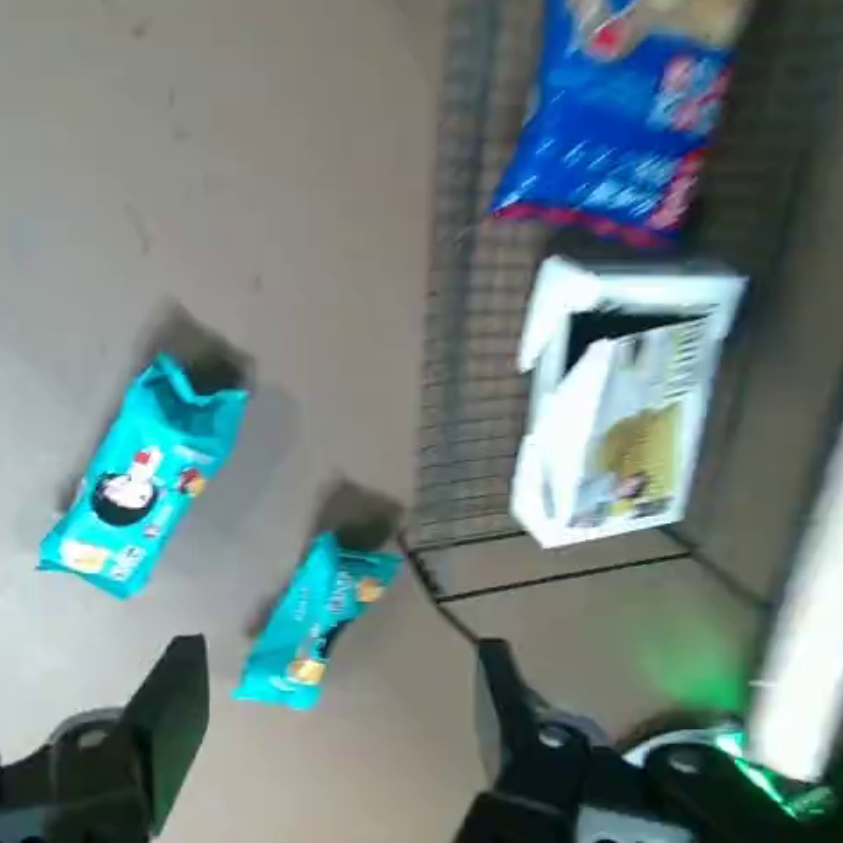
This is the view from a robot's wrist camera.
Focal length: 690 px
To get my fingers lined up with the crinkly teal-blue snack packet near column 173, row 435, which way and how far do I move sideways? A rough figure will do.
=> Just about 9 centimetres left.
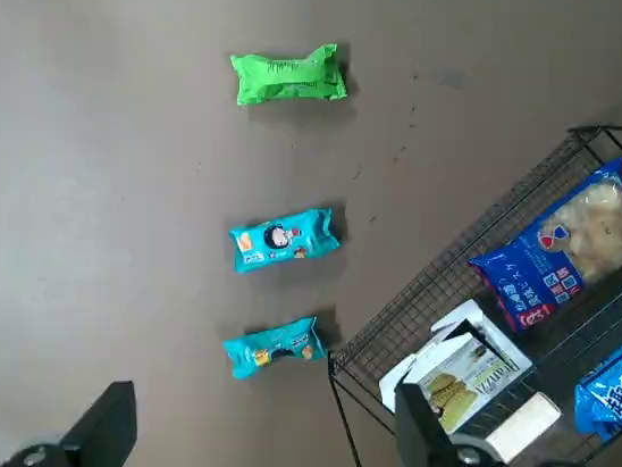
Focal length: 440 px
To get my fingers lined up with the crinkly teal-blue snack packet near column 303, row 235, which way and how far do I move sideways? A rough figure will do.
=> Just about 2 centimetres right.
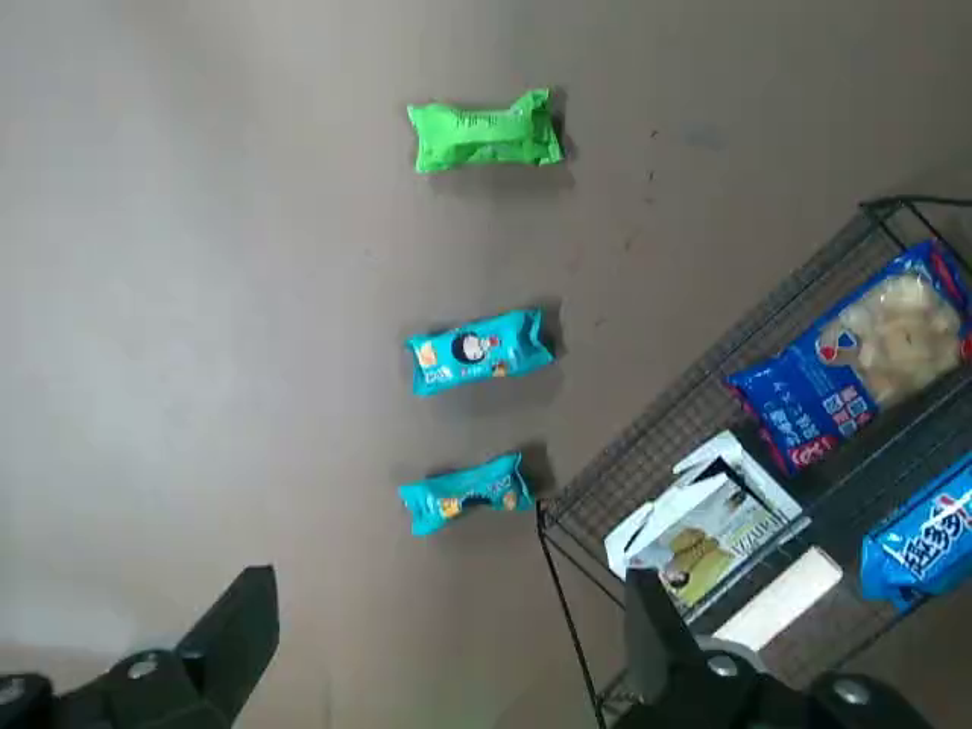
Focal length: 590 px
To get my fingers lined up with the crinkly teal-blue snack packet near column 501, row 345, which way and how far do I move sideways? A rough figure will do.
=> Just about 2 centimetres right.
